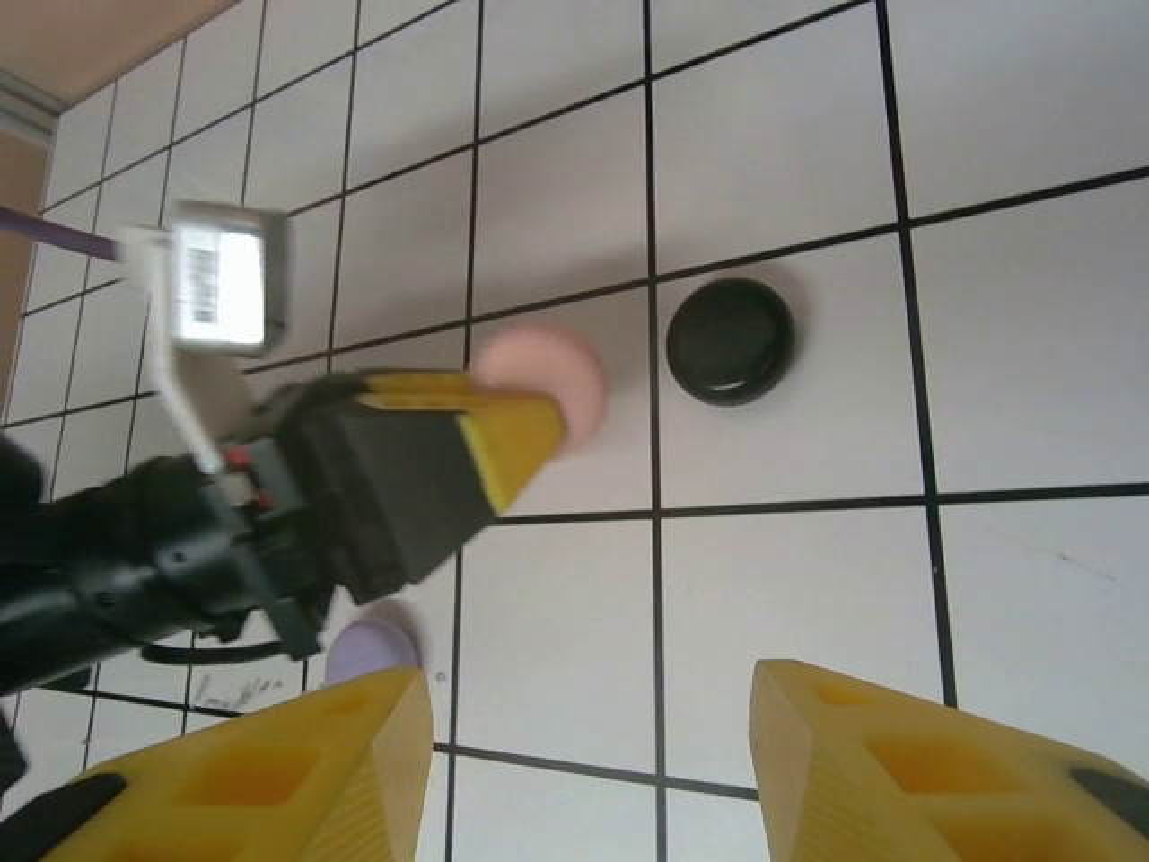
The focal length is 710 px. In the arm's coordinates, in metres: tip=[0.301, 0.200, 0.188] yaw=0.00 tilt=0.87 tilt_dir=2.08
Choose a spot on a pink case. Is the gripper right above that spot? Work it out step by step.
Pink case: at (548, 369)
Where the gripper would land: (850, 654)
Gap right in the picture ≈ -0.072 m
Gap up in the picture ≈ 0.094 m
Picture right, in the arm's axes = (cos(yaw), sin(yaw)) = (cos(0.00), sin(0.00)) = (1.000, 0.000)
Picture up, in the arm's axes = (-sin(yaw), cos(yaw)) = (0.000, 1.000)
Move = gap right × picture right + gap up × picture up = -0.072 × (1.000, 0.000) + 0.094 × (0.000, 1.000) = (-0.072, 0.094) m
New position = tip + move = (0.301, 0.200) + (-0.072, 0.094) = (0.229, 0.294) m
Distance to move = √((-0.072)² + 0.094²) = 0.118 m
Lined up (within 0.02 m)? 0.118 ≥ 0.02, so no
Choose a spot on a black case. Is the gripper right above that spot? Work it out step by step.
Black case: at (731, 338)
Where the gripper would land: (850, 654)
Gap right in the picture ≈ -0.025 m
Gap up in the picture ≈ 0.112 m
Picture right, in the arm's axes = (cos(yaw), sin(yaw)) = (cos(0.00), sin(0.00)) = (1.000, 0.000)
Picture up, in the arm's axes = (-sin(yaw), cos(yaw)) = (0.000, 1.000)
Move = gap right × picture right + gap up × picture up = -0.025 × (1.000, 0.000) + 0.112 × (0.000, 1.000) = (-0.025, 0.112) m
New position = tip + move = (0.301, 0.200) + (-0.025, 0.112) = (0.276, 0.312) m
Distance to move = √((-0.025)² + 0.112²) = 0.115 m
Lined up (within 0.02 m)? 0.115 ≥ 0.02, so no
